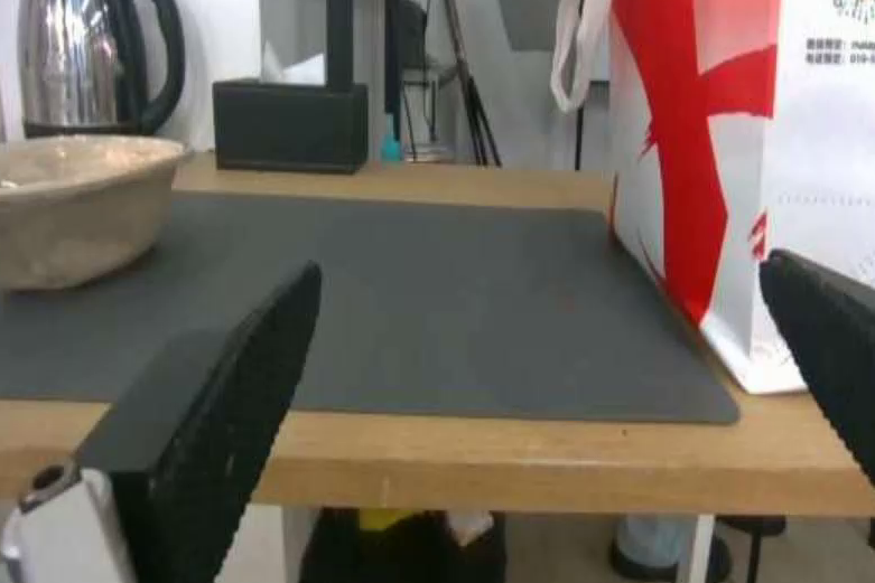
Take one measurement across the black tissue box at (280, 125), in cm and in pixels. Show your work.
Physical span ~ 21.8 cm
Opposite edges: (214, 123), (368, 129)
Apparent span = sqrt((368 - 214)**2 + (129 - 123)**2) = 154 px
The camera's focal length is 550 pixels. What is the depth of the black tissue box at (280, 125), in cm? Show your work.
Depth = focal length * physical span / apparent span = 550 * 21.8 / 154 = 77.9 cm
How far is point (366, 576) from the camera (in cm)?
125.9
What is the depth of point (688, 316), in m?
0.38
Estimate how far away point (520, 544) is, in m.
1.43
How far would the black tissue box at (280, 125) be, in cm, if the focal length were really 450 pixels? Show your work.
Depth = focal length * physical span / apparent span = 450 * 21.8 / 154 = 63.7 cm
